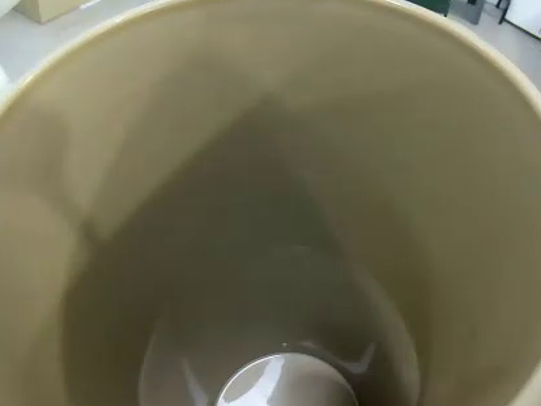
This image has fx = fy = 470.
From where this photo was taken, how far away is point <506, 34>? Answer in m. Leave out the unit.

2.88

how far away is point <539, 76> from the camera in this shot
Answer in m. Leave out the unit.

2.58

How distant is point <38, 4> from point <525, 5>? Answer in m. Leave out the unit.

3.10

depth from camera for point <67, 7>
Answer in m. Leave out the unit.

2.33

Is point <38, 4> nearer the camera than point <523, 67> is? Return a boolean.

True

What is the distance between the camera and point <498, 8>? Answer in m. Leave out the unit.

3.07

